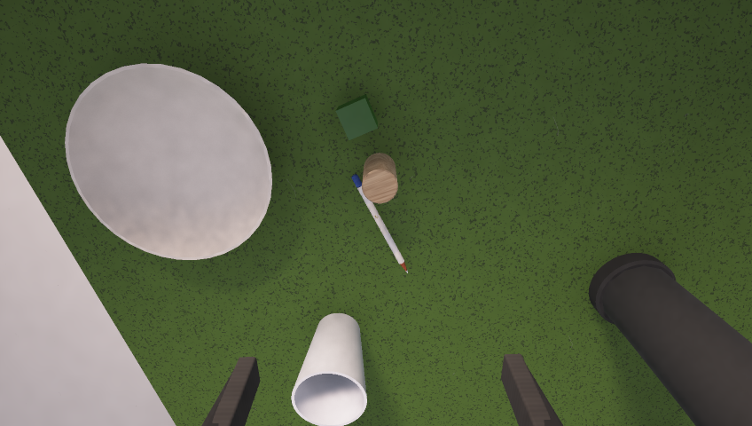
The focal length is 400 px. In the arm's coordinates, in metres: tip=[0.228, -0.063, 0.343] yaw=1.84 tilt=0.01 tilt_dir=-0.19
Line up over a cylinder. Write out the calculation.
Cylinder: at (379, 178)
Where the gripper would land: (378, 151)
Error right in the picture: about 0.001 m
Error up in the picture: about -0.010 m
Picture right, in the arm's axes = (cos(yaw), sin(yaw)) = (cos(1.84), sin(1.84)) = (-0.266, 0.964)
Picture up, in the arm's axes = (-sin(yaw), cos(yaw)) = (-0.964, -0.266)
Move = error right * picture right + error up * picture up = 0.001 * (-0.266, 0.964) + (-0.010) * (-0.964, -0.266) = (0.009, 0.004) m
Target = tip + move = (0.228, -0.063) + (0.009, 0.004) = (0.237, -0.059) m
Length of the move = sqrt(0.009^2 + 0.004^2) = 0.010 m
Already lined up (within 0.02 m)? 0.010 < 0.02, so yes
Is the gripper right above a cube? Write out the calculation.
Cube: at (356, 117)
Where the gripper would land: (378, 151)
Error right in the picture: about -0.019 m
Error up in the picture: about 0.040 m
Picture right, in the arm's axes = (cos(yaw), sin(yaw)) = (cos(1.84), sin(1.84)) = (-0.266, 0.964)
Picture up, in the arm's axes = (-sin(yaw), cos(yaw)) = (-0.964, -0.266)
Move = error right * picture right + error up * picture up = -0.019 * (-0.266, 0.964) + 0.040 * (-0.964, -0.266) = (-0.034, -0.029) m
Target = tip + move = (0.228, -0.063) + (-0.034, -0.029) = (0.194, -0.092) m
Length of the move = sqrt((-0.034)^2 + (-0.029)^2) = 0.045 m
Lined up (within 0.02 m)? 0.045 >= 0.02, so no
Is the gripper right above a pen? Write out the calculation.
Pen: at (379, 223)
Where the gripper would land: (378, 151)
Error right in the picture: about 0.002 m
Error up in the picture: about -0.077 m
Picture right, in the arm's axes = (cos(yaw), sin(yaw)) = (cos(1.84), sin(1.84)) = (-0.266, 0.964)
Picture up, in the arm's axes = (-sin(yaw), cos(yaw)) = (-0.964, -0.266)
Move = error right * picture right + error up * picture up = 0.002 * (-0.266, 0.964) + (-0.077) * (-0.964, -0.266) = (0.074, 0.022) m
Target = tip + move = (0.228, -0.063) + (0.074, 0.022) = (0.302, -0.041) m
Length of the move = sqrt(0.074^2 + 0.022^2) = 0.077 m
Lined up (within 0.02 m)? 0.077 >= 0.02, so no
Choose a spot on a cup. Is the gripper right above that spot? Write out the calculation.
Cup: at (332, 390)
Where the gripper would land: (378, 151)
Error right in the picture: about -0.055 m
Error up in the picture: about -0.259 m
Picture right, in the arm's axes = (cos(yaw), sin(yaw)) = (cos(1.84), sin(1.84)) = (-0.266, 0.964)
Picture up, in the arm's axes = (-sin(yaw), cos(yaw)) = (-0.964, -0.266)
Move = error right * picture right + error up * picture up = -0.055 * (-0.266, 0.964) + (-0.259) * (-0.964, -0.266) = (0.264, 0.016) m
Target = tip + move = (0.228, -0.063) + (0.264, 0.016) = (0.492, -0.047) m
Length of the move = sqrt(0.264^2 + 0.016^2) = 0.264 m
Lined up (within 0.02 m)? 0.264 >= 0.02, so no
